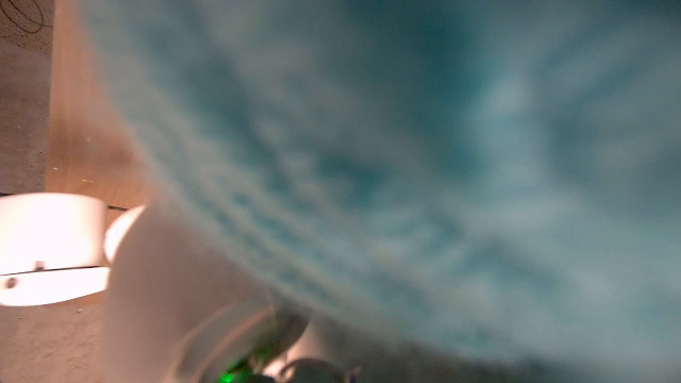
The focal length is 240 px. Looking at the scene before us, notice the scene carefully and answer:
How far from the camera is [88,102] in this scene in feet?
0.904

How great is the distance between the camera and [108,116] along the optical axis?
11.50 inches

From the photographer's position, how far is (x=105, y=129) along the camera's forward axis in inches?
11.99

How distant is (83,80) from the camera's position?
0.844ft

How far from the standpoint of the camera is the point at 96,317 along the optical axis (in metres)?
0.711
